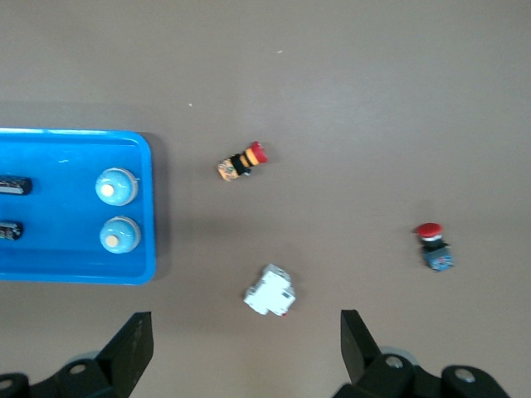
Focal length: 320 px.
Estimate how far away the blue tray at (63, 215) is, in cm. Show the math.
Actual span ≈ 26.1 cm
Edge pixels: (77, 130), (77, 282)
Span in pixels = 282 - 130 = 152 px
Depth = focal length × actual span / span in pixels = 320 × 26.1 / 152 = 54.9 cm
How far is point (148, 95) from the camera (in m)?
0.522
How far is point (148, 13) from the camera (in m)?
0.497
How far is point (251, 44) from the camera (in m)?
0.502
